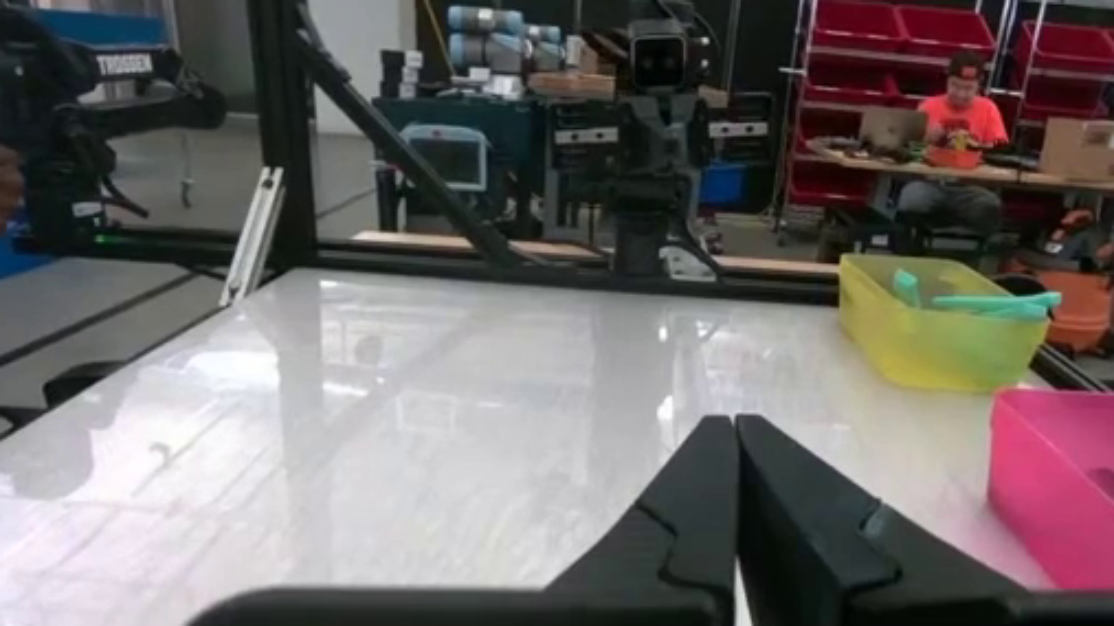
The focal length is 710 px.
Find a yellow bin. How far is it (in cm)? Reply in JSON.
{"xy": [952, 350], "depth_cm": 55.9}
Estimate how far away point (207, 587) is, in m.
0.310
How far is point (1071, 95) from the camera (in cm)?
417.7
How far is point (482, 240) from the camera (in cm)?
74.6
